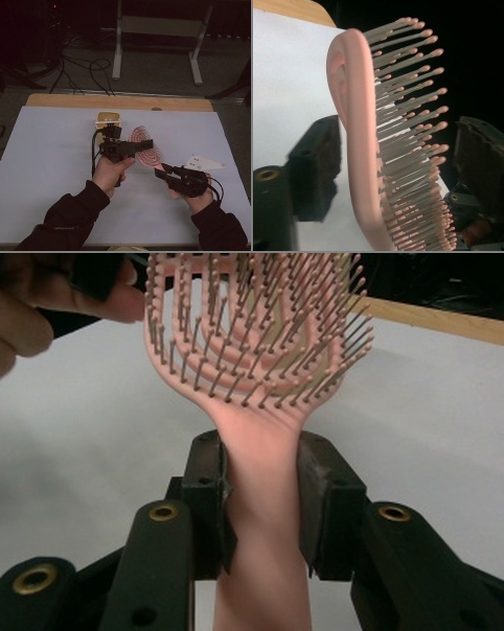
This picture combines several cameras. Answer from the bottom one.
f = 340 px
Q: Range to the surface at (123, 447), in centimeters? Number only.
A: 29.3
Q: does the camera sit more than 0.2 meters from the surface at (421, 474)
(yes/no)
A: yes
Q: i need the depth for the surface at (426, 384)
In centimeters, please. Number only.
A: 31.2
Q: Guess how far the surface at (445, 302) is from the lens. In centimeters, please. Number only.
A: 182.7
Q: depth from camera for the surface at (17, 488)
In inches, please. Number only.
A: 10.6
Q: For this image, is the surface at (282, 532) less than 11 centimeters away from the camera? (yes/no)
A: yes
